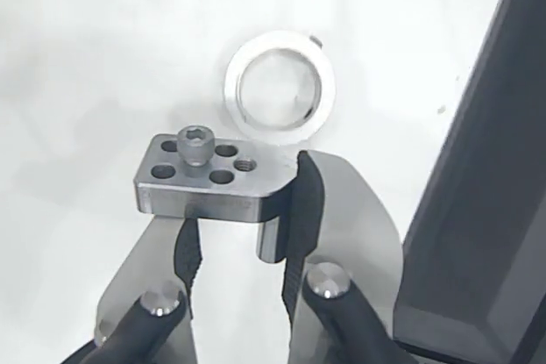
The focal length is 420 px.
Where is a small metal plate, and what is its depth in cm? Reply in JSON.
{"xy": [247, 179], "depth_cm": 10.8}
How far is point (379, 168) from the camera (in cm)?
20.3
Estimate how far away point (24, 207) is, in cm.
20.7
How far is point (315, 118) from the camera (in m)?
0.184
